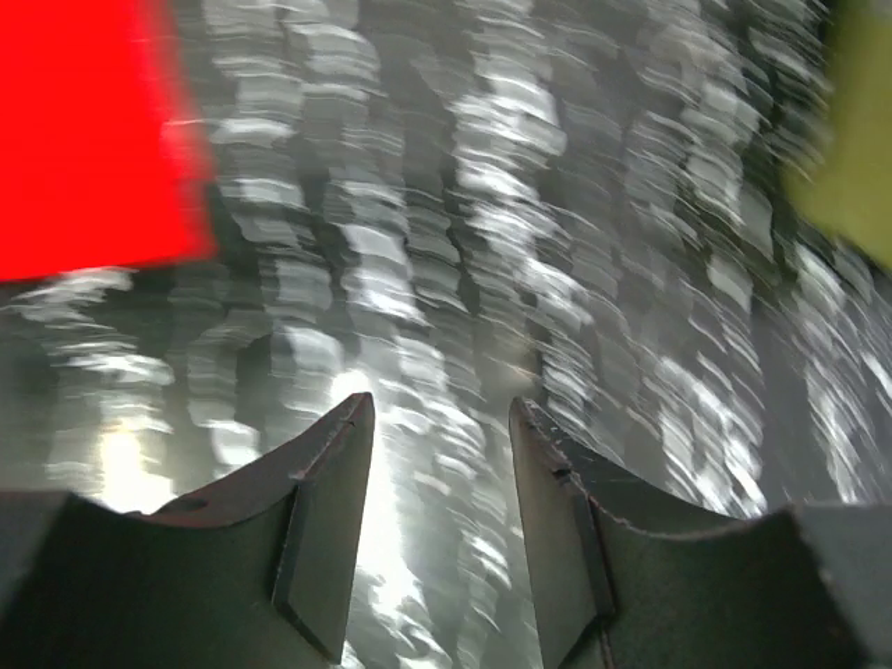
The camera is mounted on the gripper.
the red cloth at x=98, y=177 sideways correction - Left by 19.8 centimetres
approach-axis distance from the jaw tips to the red cloth at x=98, y=177 - 18.5 centimetres
